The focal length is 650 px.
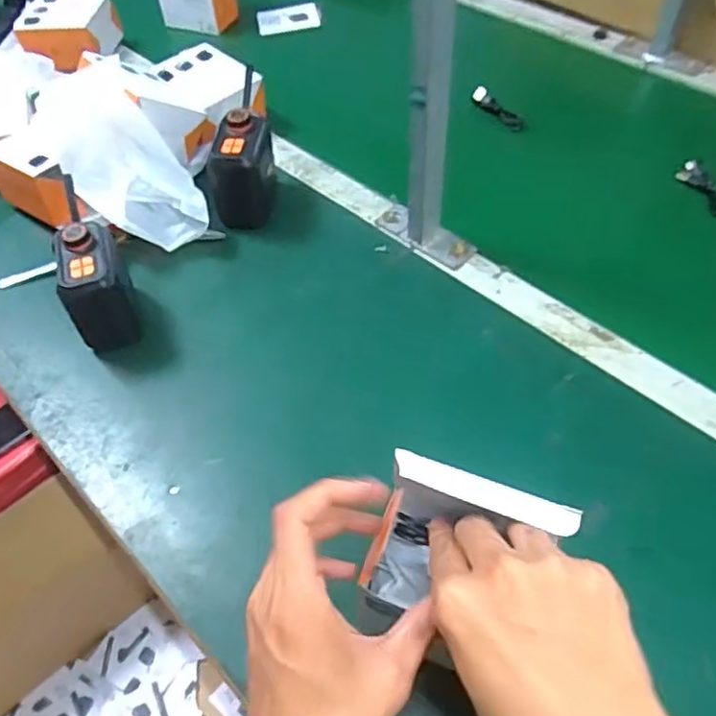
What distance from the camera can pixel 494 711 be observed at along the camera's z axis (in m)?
0.270

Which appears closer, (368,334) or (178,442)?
(178,442)

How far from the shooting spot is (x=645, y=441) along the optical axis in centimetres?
54.5

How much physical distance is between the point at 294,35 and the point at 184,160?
36.9 cm

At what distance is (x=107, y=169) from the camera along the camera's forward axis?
63.5cm

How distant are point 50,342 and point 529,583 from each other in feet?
1.715

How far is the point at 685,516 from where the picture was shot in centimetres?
51.3

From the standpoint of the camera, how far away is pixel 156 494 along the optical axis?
1.680 ft

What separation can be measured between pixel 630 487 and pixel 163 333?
1.413 ft

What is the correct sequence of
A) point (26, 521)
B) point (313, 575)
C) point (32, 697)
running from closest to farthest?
point (313, 575)
point (26, 521)
point (32, 697)

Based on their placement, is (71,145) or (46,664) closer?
(71,145)

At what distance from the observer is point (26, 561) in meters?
0.980

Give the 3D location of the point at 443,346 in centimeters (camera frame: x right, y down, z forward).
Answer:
(8.0, -1.0, 61.8)

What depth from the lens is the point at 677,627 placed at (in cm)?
49.2

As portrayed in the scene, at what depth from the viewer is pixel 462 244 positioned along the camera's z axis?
67.0 cm

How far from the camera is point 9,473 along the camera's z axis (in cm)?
88.1

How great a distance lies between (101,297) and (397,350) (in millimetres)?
275

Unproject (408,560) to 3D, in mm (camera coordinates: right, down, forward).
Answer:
(28, 117, 371)

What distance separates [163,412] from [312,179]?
13.11 inches

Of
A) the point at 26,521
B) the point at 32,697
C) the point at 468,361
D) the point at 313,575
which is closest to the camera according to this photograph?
the point at 313,575

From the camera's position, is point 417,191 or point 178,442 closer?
point 178,442

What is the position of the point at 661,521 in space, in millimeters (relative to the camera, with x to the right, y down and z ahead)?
(233, 127, 518)

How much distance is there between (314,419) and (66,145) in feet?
1.212
